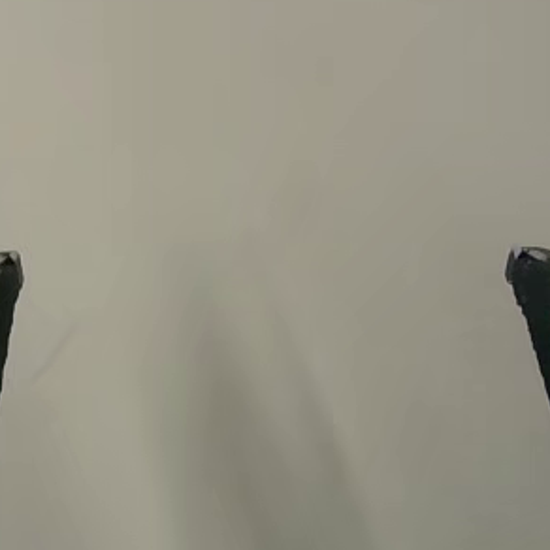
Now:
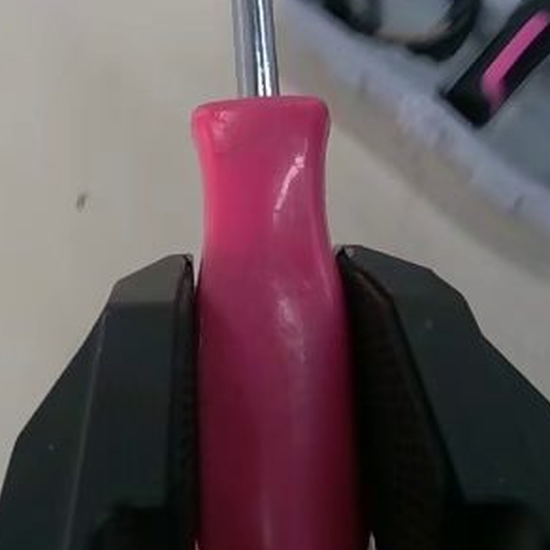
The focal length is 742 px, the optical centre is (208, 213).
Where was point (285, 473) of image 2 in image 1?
moved
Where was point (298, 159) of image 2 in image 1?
moved
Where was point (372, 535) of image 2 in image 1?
on the gripper
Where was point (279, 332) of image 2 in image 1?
moved
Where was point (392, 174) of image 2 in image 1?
out of view
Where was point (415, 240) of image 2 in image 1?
out of view
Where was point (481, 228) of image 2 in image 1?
out of view
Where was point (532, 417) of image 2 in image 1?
on the gripper
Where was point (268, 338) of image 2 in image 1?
moved
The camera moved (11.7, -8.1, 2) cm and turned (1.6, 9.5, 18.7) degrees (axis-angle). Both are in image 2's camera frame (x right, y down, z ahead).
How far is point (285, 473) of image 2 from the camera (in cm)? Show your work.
Same point in image 1: it moved, so can't triangulate
Depth by eye ≈ 7.6 cm
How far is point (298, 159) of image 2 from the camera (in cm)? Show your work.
Same point in image 1: it moved, so can't triangulate
Depth by eye ≈ 9.3 cm
